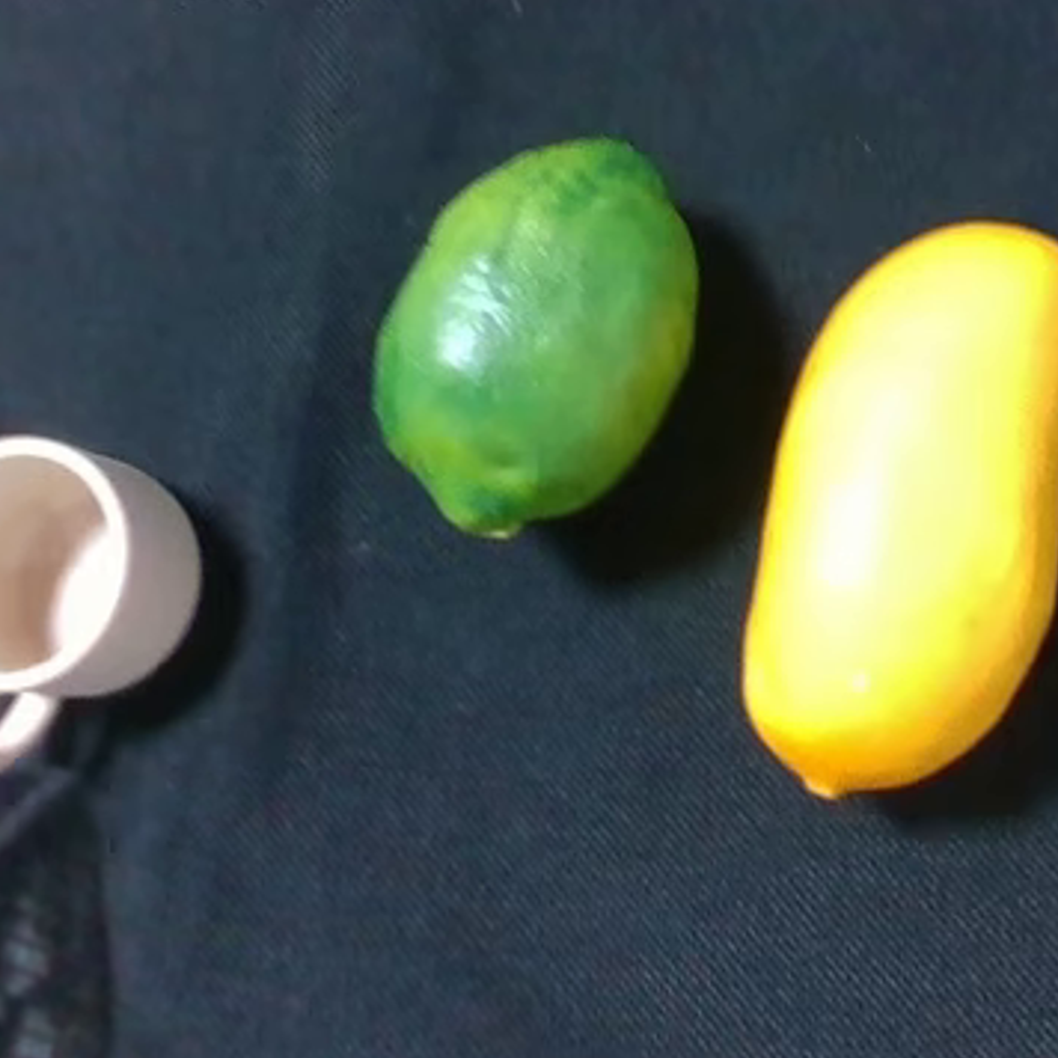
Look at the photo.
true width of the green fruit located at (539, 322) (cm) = 5.9
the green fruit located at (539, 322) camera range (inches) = 14.4
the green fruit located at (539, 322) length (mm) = 87
